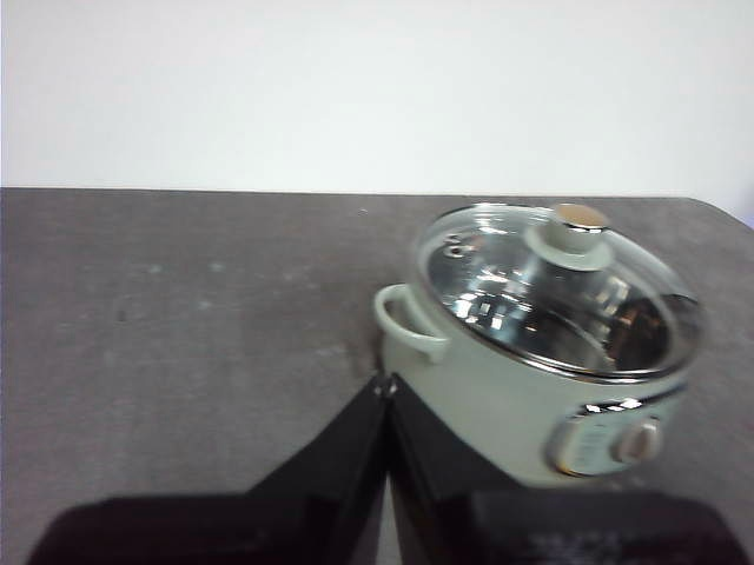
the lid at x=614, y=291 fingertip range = 0.434 m
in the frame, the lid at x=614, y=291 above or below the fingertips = above
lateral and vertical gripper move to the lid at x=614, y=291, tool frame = right by 0.216 m, then down by 0.113 m
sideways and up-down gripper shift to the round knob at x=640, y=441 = right by 0.178 m, then down by 0.164 m
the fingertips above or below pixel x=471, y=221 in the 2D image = below
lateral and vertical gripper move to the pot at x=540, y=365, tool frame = right by 0.102 m, then down by 0.103 m
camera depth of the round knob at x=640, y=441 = 0.376 m
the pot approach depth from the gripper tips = 0.197 m
